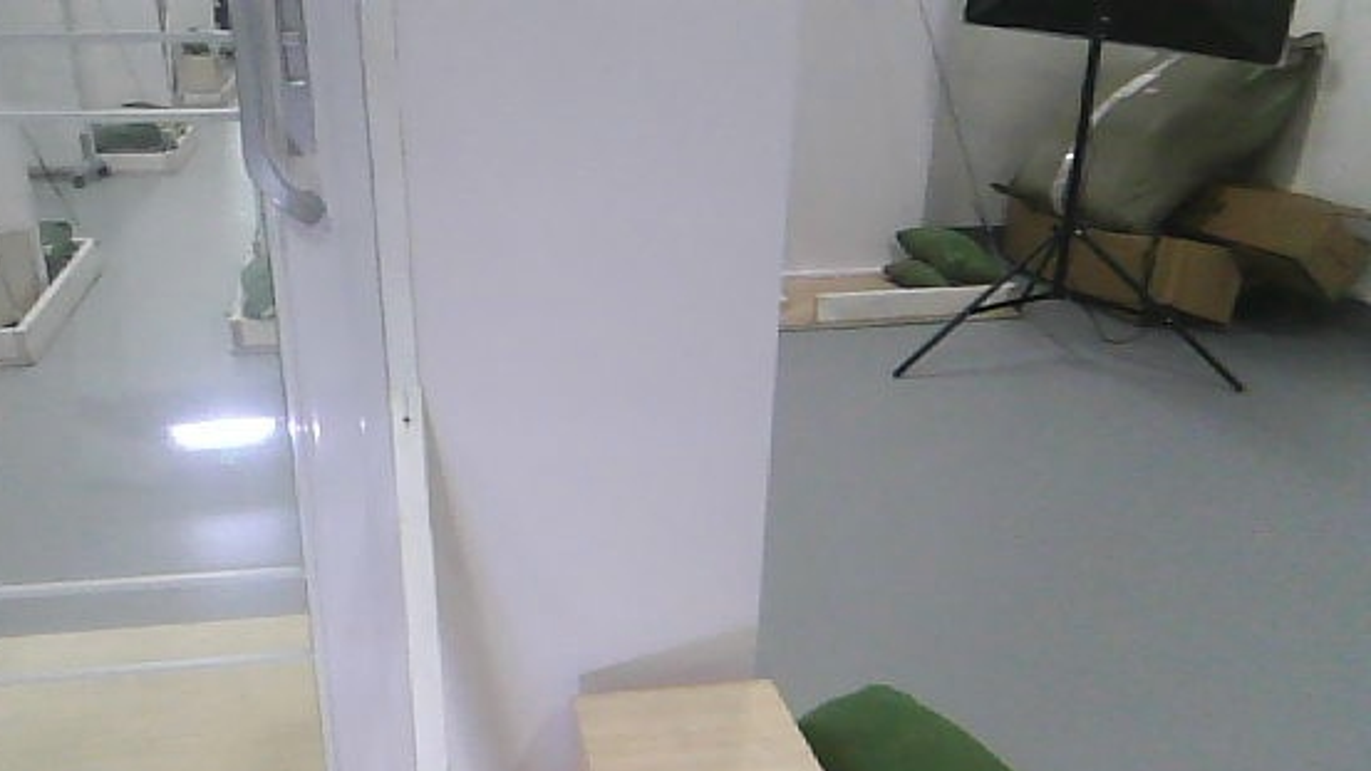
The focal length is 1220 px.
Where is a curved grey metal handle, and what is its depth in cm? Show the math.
Location: (271, 92)
Edge pixels: (241, 116), (310, 108)
Span in pixels = √((310 − 241)² + (116 − 108)²) = 69 px
True span ≈ 5.8 cm
Depth = focal length × true span ÷ span in pixels = 1220 × 5.8 ÷ 69 = 102.6 cm
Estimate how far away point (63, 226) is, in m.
1.083
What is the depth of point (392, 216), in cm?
111.5
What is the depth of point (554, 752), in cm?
139.6
